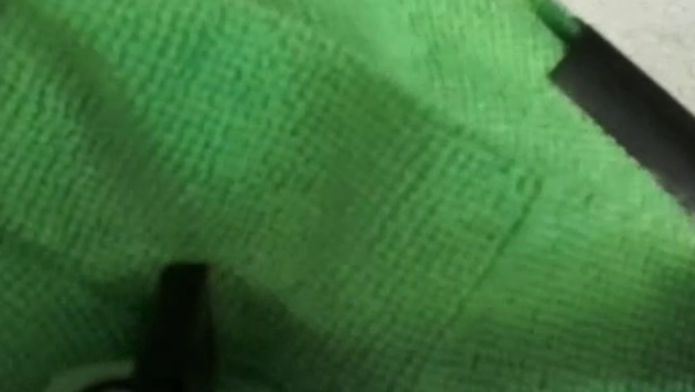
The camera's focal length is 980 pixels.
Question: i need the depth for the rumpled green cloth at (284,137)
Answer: 0.159 m

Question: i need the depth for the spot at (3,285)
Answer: 0.155 m

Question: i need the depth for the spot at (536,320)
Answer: 0.162 m

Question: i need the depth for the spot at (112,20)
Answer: 0.150 m

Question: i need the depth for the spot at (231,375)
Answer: 0.164 m

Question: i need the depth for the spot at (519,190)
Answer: 0.159 m

